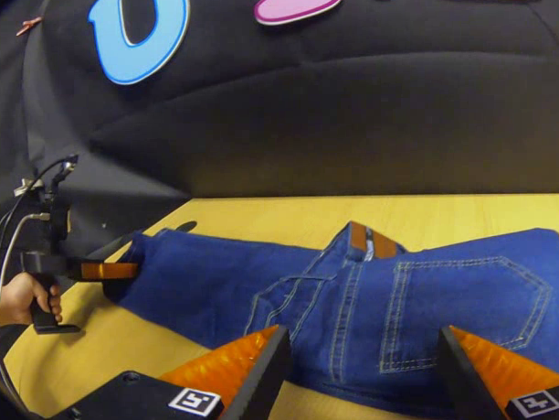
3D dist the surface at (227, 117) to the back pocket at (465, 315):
457 mm
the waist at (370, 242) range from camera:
316 mm
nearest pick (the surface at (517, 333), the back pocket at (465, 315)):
The surface at (517, 333)
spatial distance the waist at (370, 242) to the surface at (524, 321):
197 mm
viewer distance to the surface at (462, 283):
202 mm
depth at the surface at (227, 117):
468 mm
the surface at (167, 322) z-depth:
351 mm
